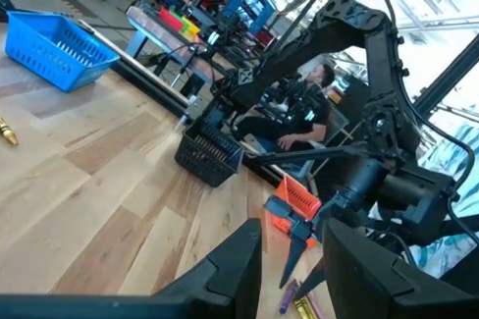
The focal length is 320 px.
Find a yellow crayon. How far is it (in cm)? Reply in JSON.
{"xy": [8, 133], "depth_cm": 32.4}
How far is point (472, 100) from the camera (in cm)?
312.8
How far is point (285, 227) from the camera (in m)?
0.625
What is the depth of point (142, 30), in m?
1.523
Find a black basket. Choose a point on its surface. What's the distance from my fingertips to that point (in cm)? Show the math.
Where the fingertips would meet: pixel (297, 234), depth: about 11.0 cm
Black basket: pixel (209, 155), depth: about 52.8 cm
Ahead = object depth - fingertip depth = 52.8 - 11.0 = 41.8 cm
Right of the fingertips: about -10.6 cm
Down from the fingertips: about -5.8 cm
Total distance = sqrt(ahead^2 + right^2 + down^2) = sqrt(41.8^2 + (-10.6)^2 + (-5.8)^2) = 43.5 cm
